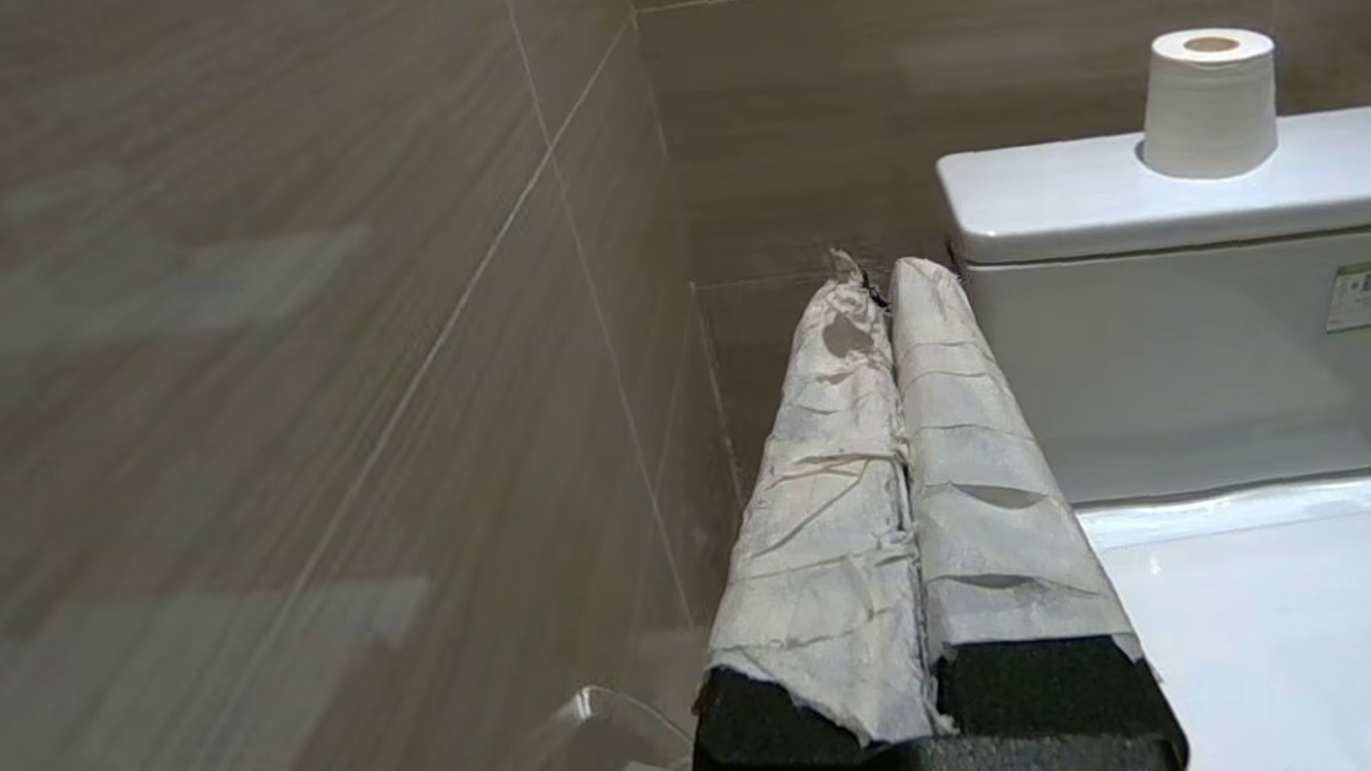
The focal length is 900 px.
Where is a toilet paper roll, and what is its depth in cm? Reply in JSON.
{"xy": [1211, 90], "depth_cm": 69.8}
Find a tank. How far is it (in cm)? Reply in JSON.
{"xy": [1216, 311], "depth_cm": 73.2}
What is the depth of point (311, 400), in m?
0.284
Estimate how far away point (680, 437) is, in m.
0.853
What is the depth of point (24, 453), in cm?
18.4
